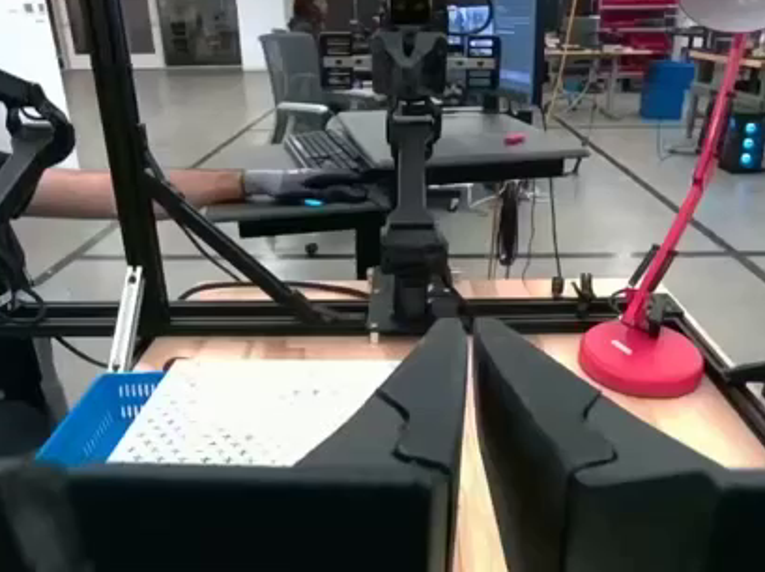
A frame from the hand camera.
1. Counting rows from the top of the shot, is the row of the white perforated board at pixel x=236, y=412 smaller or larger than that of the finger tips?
Larger.
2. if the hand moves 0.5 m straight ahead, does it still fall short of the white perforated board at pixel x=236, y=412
No.
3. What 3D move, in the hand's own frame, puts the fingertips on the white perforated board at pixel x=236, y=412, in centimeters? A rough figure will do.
Left by 15 cm; down by 24 cm; forward by 30 cm.
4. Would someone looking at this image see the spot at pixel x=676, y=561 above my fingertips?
No.
